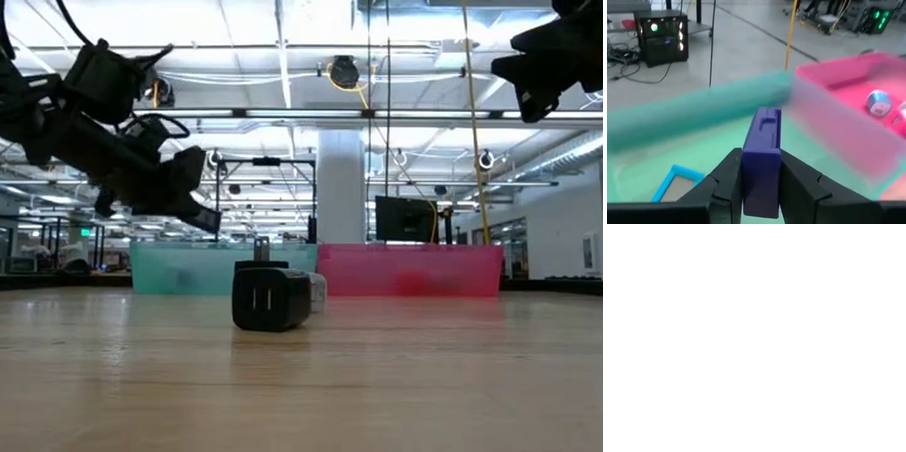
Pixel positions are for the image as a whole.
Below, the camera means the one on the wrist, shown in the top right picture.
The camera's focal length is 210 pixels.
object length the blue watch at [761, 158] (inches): 2.3
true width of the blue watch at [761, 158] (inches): 0.6
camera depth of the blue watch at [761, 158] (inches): 3.3
